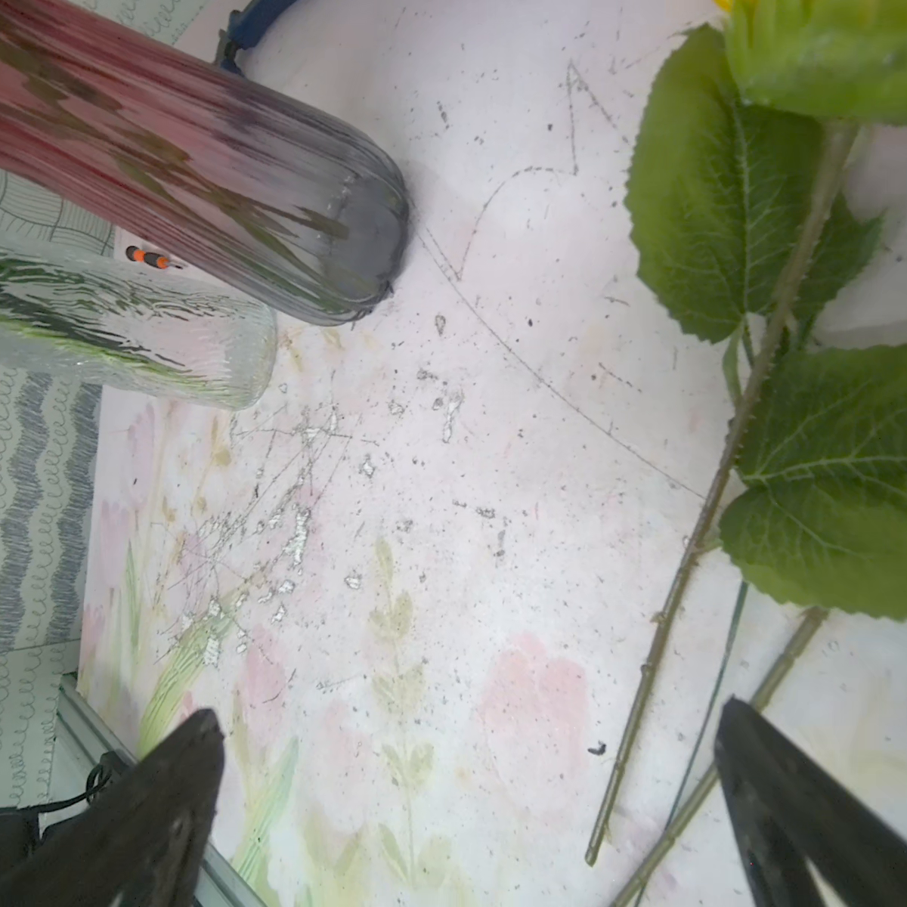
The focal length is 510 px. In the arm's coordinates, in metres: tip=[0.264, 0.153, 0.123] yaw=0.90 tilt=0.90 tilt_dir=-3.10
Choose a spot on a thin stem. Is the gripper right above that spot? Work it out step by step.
Thin stem: pixel (800, 256)
Spot straight below the gripper: (666, 641)
Gap right in the picture ≈ 0.054 m
Gap up in the picture ≈ 0.106 m
Picture right, in the arm's axes = (cos(yaw), sin(yaw)) = (cos(0.90), sin(0.90)) = (0.622, 0.783)
Picture up, in the arm's axes = (-sin(yaw), cos(yaw)) = (-0.783, 0.622)
Move = gap right × picture right + gap up × picture up = 0.054 × (0.622, 0.783) + 0.106 × (-0.783, 0.622) = (-0.049, 0.108) m
Target = tip + move = (0.264, 0.153) + (-0.049, 0.108) = (0.215, 0.261) m
Length of the move = √((-0.049)² + 0.108²) = 0.119 m
Lined up (within 0.02 m)? 0.119 ≥ 0.02, so no
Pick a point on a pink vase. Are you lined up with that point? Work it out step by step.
Pink vase: pixel (29, 86)
Spot straight below the gripper: (666, 641)
Gap right in the picture ≈ -0.148 m
Gap up in the picture ≈ 0.176 m
Picture right, in the arm's axes = (cos(yaw), sin(yaw)) = (cos(0.90), sin(0.90)) = (0.622, 0.783)
Picture up, in the arm's axes = (-sin(yaw), cos(yaw)) = (-0.783, 0.622)
Move = gap right × picture right + gap up × picture up = -0.148 × (0.622, 0.783) + 0.176 × (-0.783, 0.622) = (-0.230, -0.006) m
Target = tip + move = (0.264, 0.153) + (-0.230, -0.006) = (0.034, 0.147) m
Length of the move = √((-0.230)² + (-0.006)²) = 0.230 m
Lined up (within 0.02 m)? 0.230 ≥ 0.02, so no
